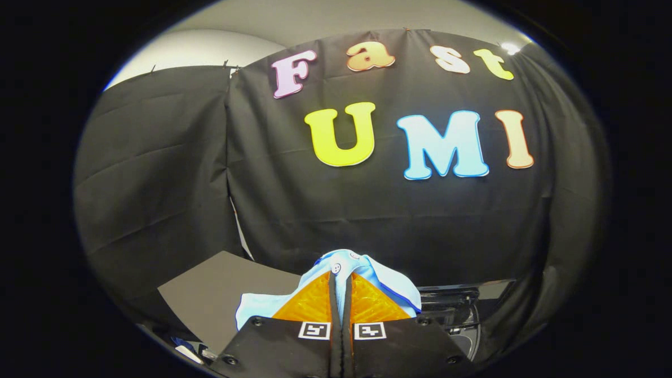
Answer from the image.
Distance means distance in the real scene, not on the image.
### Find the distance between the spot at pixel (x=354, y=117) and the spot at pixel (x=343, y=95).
6 inches

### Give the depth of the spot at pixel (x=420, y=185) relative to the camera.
27 inches

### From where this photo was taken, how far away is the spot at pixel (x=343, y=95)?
29 inches

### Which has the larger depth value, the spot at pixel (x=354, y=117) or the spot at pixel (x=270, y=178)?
the spot at pixel (x=270, y=178)

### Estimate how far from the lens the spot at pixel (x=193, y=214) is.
27 inches

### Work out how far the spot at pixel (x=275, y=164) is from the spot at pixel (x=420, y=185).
27 inches

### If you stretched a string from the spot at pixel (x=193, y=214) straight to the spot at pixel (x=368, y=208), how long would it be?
33 inches

